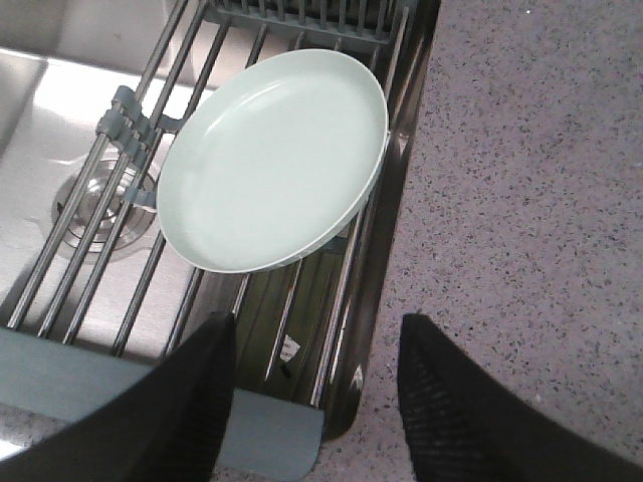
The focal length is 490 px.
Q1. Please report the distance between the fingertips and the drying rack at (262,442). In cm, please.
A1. 13.1 cm, roughly.

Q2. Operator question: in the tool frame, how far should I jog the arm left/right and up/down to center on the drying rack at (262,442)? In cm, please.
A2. Move the gripper 2.6 cm left and 10.4 cm down.

